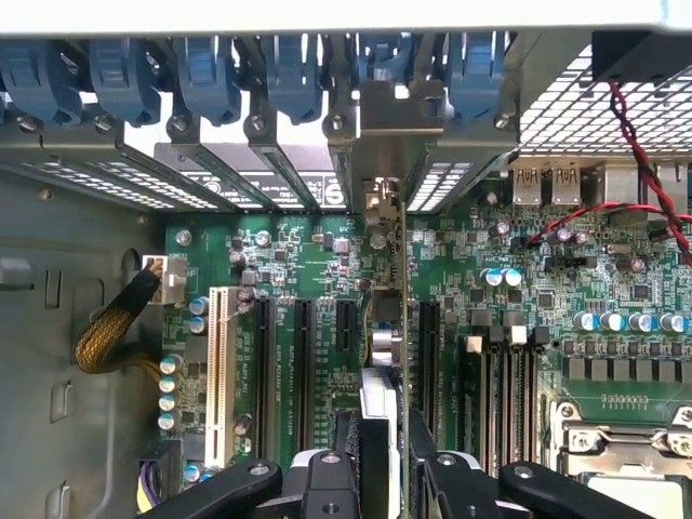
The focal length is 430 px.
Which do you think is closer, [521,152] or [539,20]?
[539,20]

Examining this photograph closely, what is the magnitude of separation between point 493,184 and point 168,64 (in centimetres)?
15.4

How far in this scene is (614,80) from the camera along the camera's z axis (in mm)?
87

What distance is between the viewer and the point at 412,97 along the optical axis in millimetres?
103

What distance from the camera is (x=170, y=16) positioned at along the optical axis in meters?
0.067

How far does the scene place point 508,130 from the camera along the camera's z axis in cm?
10.5

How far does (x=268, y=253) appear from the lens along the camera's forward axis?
0.219 meters

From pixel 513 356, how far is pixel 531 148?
9.7 cm

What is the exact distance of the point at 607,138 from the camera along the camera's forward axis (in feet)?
0.521

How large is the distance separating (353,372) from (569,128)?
14.3 centimetres

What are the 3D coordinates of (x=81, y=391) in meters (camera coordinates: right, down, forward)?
(-0.107, 0.052, 0.171)

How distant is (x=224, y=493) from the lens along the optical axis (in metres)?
0.091

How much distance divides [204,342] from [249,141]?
13.5cm

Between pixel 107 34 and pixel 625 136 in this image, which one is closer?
pixel 107 34

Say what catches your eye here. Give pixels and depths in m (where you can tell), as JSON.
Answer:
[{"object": "gpu", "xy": [401, 261]}, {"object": "motherboard", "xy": [304, 269], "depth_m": 0.217}]

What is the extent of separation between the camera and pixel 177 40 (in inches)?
3.62

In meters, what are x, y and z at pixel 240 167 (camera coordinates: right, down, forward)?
(-0.033, -0.031, 0.136)

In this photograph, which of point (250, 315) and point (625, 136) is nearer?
point (625, 136)
